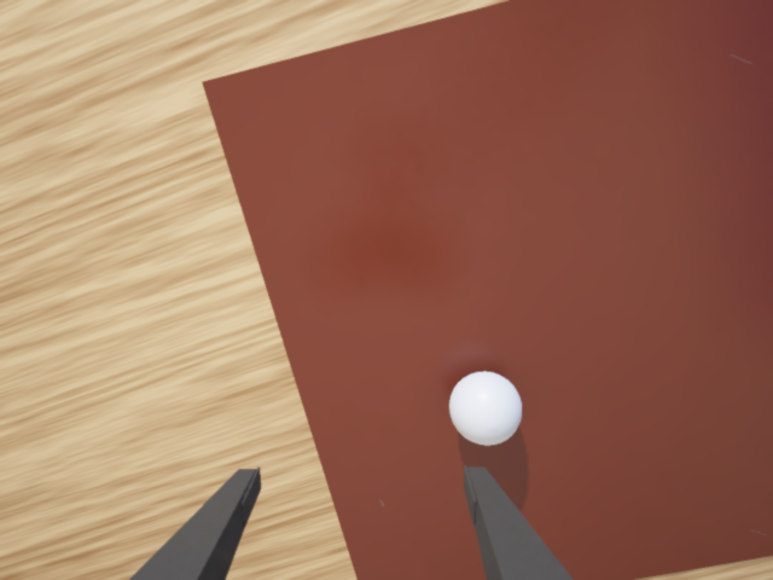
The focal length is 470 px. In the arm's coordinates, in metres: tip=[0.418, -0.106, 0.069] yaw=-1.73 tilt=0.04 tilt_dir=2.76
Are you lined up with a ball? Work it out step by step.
Ball: pixel (486, 409)
Spot straight below the gripper: (375, 342)
Offset right in the picture ≈ 0.058 m
Offset up in the picture ≈ -0.022 m
Picture right, in the arm's axes = (cos(yaw), sin(yaw)) = (cos(-1.73), sin(-1.73)) = (-0.159, -0.987)
Picture up, in the arm's axes = (-sin(yaw), cos(yaw)) = (0.987, -0.159)
Move = offset right × picture right + offset up × picture up = 0.058 × (-0.159, -0.987) + (-0.022) × (0.987, -0.159) = (-0.031, -0.054) m
Target = tip + move = (0.418, -0.106) + (-0.031, -0.054) = (0.387, -0.160) m
Length of the move = √((-0.031)² + (-0.054)²) = 0.062 m
Lined up (within 0.02 m)? 0.062 ≥ 0.02, so no
